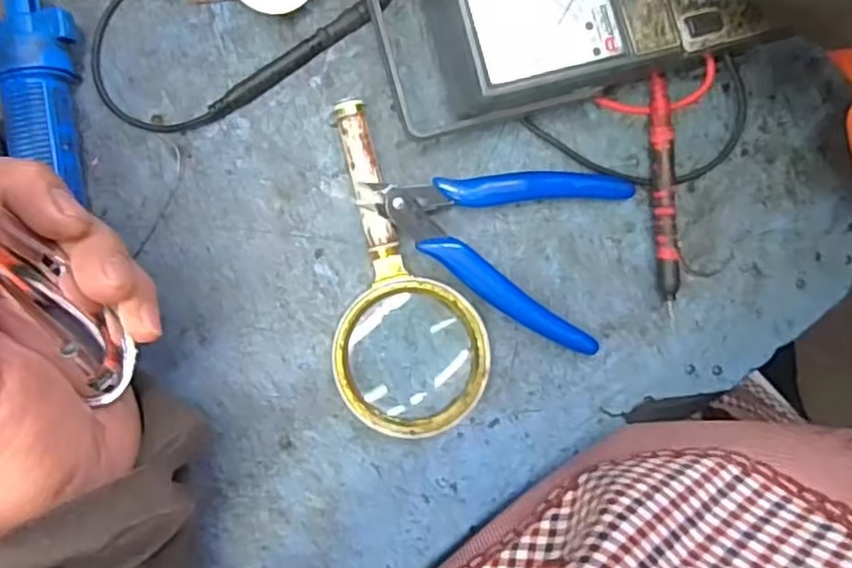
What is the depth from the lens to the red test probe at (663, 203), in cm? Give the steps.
Opposite edges: (656, 72), (669, 306)
Real span parallel to the image plane: about 10.8 cm
Span in the image = sqrt((669 - 656)^2 + (306 - 72)^2) = 234 px
Focal length: about 680 px
Depth = focal length * real span / span in the image = 680 * 10.8 / 234 = 31.4 cm
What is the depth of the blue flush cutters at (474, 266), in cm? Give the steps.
Opposite edges: (376, 190), (635, 190)
Real span parallel to the image plane: about 11.7 cm
Span in the image = 635 - 376 = 259 px
Depth = focal length * real span / span in the image = 680 * 11.7 / 259 = 30.7 cm
